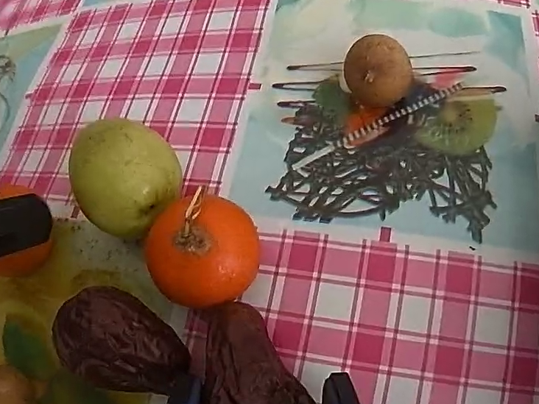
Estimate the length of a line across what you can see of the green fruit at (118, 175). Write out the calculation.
Physical size ≈ 3.6 cm
Edges: (84, 213), (157, 133)
Apparent size = √((157 - 84)² + (213 - 133)²) = 108 px
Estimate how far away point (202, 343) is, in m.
0.145
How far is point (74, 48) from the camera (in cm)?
20.7
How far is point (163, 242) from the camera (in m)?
0.128
